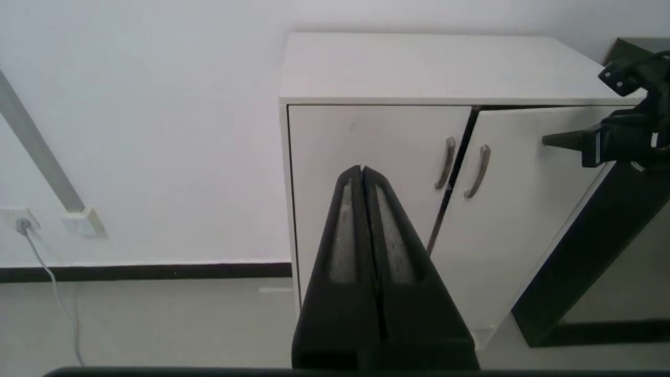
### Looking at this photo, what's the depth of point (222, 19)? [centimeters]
Estimated at 67.1 cm.

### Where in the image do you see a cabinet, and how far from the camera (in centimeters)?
(420, 72), 53.6 cm

